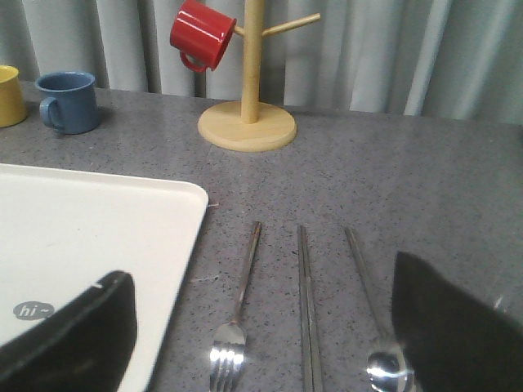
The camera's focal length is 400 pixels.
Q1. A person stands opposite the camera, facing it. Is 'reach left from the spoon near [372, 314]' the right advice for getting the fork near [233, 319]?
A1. no

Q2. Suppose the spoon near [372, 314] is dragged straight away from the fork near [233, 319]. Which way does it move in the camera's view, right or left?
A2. right

